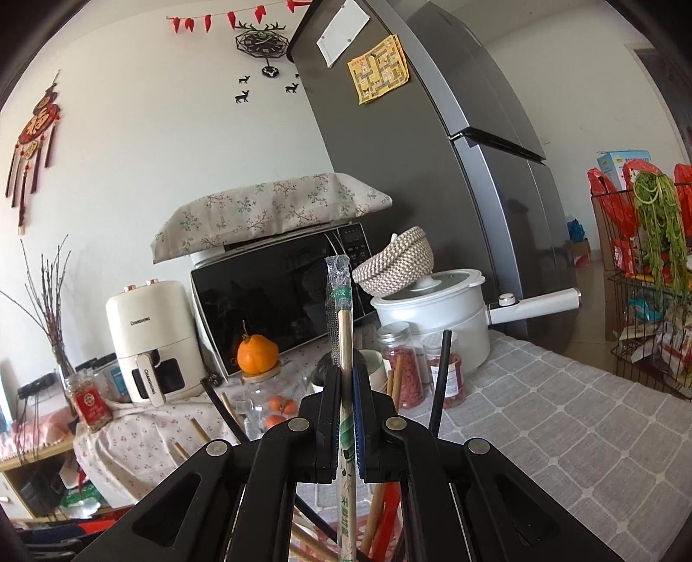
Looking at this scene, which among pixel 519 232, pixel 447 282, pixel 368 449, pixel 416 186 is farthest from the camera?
pixel 416 186

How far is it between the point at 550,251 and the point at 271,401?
37.30 inches

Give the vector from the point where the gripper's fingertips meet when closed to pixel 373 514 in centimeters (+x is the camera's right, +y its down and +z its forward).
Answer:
(1.6, 10.8, 1.1)

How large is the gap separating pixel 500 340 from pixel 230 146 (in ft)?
3.50

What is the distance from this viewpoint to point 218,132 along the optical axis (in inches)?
30.35

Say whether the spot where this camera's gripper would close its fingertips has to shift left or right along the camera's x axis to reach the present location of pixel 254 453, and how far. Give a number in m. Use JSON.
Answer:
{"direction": "left", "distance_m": 0.030}

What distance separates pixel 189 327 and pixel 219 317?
0.14 m

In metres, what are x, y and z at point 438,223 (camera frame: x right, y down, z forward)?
(0.251, -0.222, 0.682)

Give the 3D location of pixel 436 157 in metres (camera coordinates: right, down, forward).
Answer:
(0.234, -0.388, 0.599)

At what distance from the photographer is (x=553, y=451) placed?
0.688 feet

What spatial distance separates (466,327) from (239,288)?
454 mm

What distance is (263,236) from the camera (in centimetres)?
56.2

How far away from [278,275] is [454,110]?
23.40 inches

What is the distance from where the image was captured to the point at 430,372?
396mm

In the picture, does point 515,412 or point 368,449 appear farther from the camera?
point 515,412

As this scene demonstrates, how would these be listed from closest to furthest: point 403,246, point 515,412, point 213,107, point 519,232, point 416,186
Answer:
point 515,412, point 403,246, point 519,232, point 416,186, point 213,107

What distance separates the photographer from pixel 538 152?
79.5 cm

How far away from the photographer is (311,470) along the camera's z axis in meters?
0.07

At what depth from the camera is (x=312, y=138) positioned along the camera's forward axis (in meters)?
0.95

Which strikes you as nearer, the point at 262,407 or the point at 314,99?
the point at 262,407

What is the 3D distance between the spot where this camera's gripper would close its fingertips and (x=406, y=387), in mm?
329

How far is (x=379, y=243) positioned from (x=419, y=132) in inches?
16.18

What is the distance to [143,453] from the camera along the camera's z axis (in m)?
0.39

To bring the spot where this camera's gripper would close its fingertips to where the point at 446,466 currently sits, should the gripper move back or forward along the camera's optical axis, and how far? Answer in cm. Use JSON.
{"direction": "back", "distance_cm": 6.5}

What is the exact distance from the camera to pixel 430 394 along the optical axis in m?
0.45

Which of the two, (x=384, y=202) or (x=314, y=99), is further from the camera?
(x=314, y=99)

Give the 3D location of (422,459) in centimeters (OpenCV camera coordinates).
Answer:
(2.0, 4.3, 6.2)
